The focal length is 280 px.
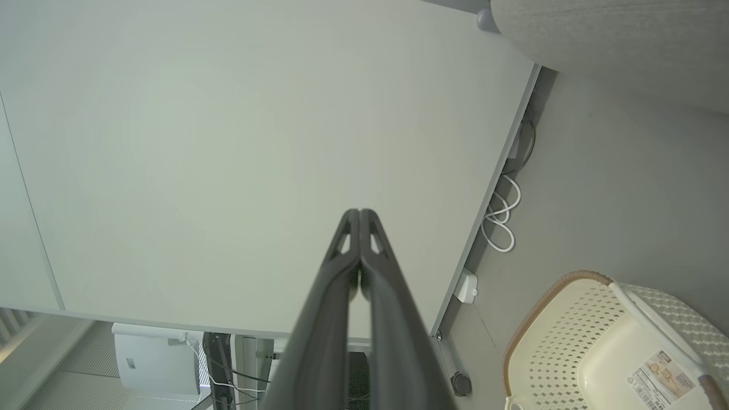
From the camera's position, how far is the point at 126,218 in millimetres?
681

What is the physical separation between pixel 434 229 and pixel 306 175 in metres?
0.37

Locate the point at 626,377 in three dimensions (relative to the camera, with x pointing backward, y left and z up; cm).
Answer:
(-40.5, -40.8, -27.0)

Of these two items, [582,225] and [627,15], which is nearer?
[627,15]

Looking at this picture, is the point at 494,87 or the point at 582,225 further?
the point at 494,87

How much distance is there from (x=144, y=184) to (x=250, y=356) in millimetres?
750

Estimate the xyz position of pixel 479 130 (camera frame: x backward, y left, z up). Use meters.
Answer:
(-0.658, -0.278, 0.173)

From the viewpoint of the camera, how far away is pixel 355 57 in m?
0.57

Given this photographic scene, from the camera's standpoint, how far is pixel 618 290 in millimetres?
302

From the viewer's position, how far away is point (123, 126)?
1.932 feet

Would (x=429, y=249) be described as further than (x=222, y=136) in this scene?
Yes

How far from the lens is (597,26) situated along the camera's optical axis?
201 millimetres

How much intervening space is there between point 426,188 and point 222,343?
958 millimetres

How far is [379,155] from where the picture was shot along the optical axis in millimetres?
664

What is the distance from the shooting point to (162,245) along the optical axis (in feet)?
2.37

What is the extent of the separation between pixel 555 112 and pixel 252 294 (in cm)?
92.2

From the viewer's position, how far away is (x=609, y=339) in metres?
0.44

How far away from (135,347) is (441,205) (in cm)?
118.2

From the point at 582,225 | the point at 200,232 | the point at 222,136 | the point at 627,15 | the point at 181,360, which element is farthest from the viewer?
the point at 181,360

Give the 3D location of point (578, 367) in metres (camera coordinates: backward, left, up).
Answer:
(-0.476, -0.384, -0.293)

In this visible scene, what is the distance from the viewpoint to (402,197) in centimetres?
71.7

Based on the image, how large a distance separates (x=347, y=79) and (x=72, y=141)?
62.5cm

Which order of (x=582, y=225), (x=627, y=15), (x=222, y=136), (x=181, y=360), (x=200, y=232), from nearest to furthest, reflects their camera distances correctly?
(x=627, y=15) → (x=582, y=225) → (x=222, y=136) → (x=200, y=232) → (x=181, y=360)
